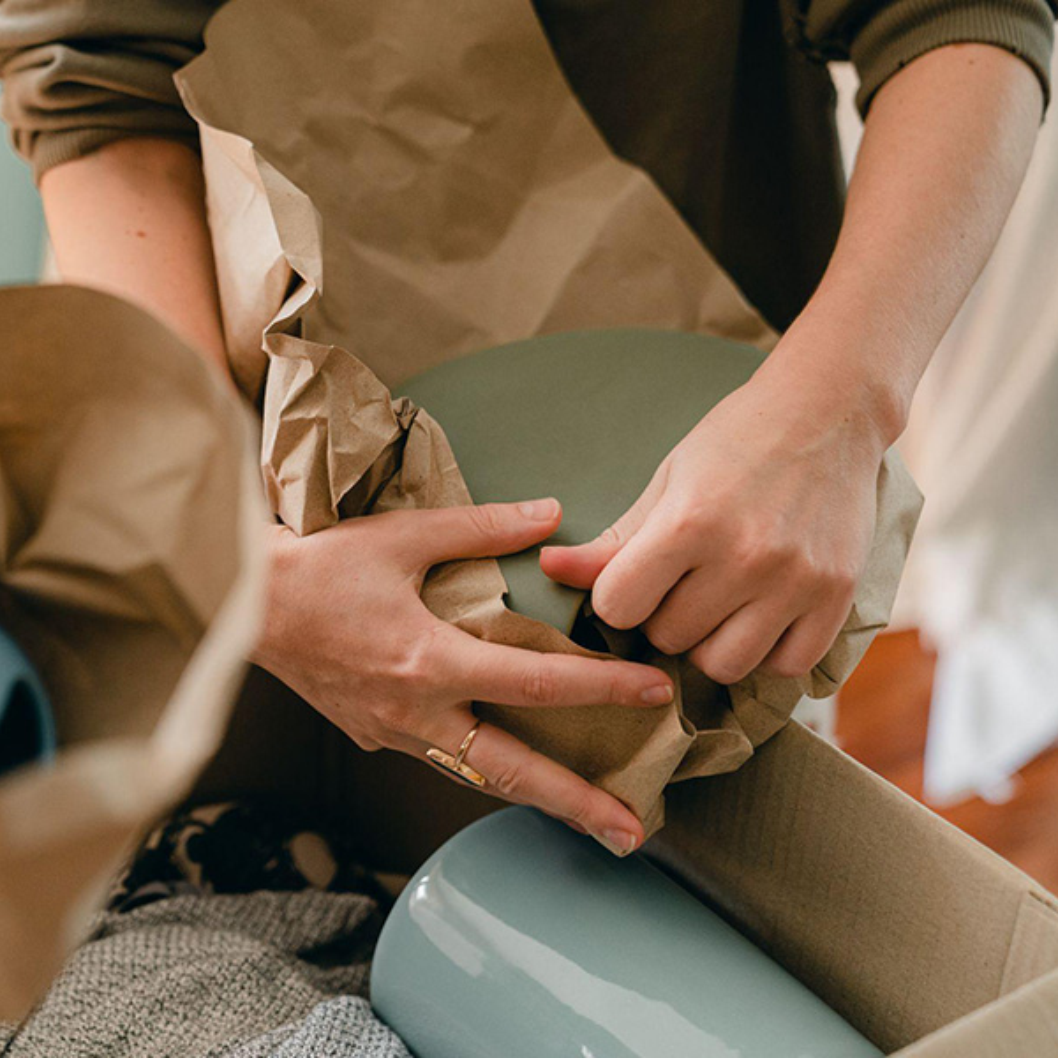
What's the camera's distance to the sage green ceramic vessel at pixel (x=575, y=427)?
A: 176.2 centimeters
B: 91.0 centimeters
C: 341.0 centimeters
B
